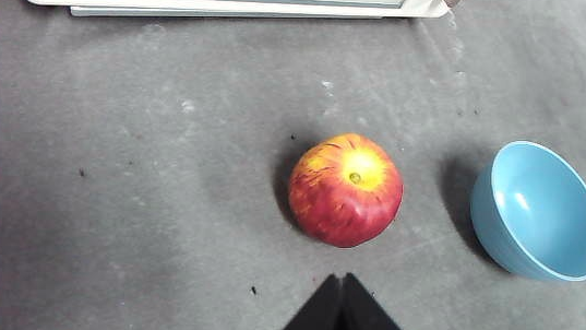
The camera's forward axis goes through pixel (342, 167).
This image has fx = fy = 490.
What move, in inches along the camera axes (x right, y up, z forward), would bring the gripper's fingertips exactly to the apple?
0.1, 0.6, 7.3
